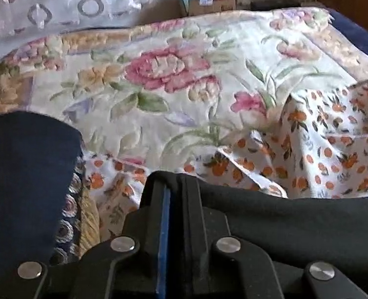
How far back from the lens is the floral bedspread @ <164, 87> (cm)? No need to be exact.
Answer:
78
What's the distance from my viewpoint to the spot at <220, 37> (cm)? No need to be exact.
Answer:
97
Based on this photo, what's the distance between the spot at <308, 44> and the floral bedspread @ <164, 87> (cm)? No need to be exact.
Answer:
53
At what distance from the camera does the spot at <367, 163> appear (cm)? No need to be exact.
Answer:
53
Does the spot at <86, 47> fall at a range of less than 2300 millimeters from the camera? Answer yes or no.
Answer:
Yes
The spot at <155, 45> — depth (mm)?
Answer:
952
